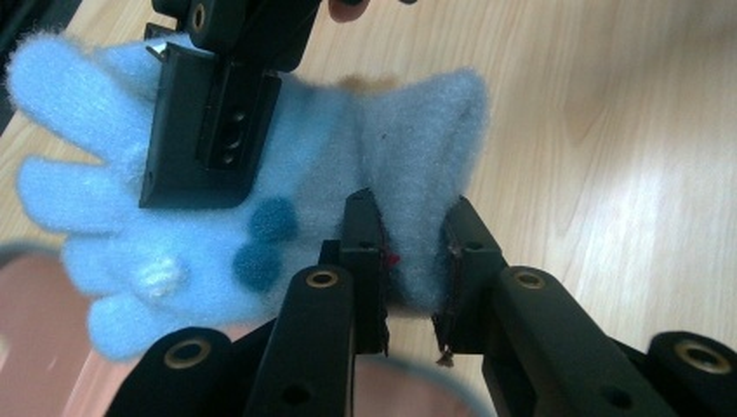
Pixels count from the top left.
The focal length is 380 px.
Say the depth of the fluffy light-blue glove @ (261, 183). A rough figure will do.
Around 0.10m.

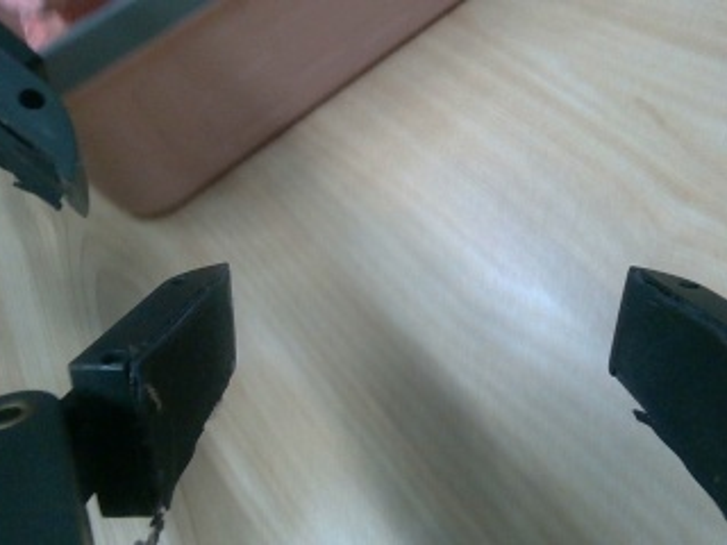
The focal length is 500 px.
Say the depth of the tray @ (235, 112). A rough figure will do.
Around 0.22m.

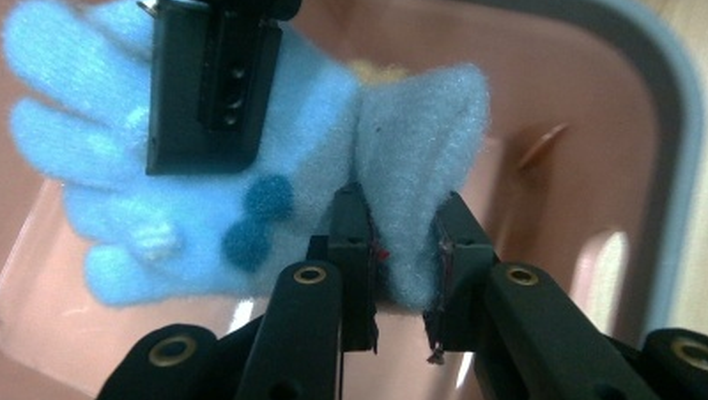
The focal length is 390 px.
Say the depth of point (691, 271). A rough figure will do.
Around 0.15m.

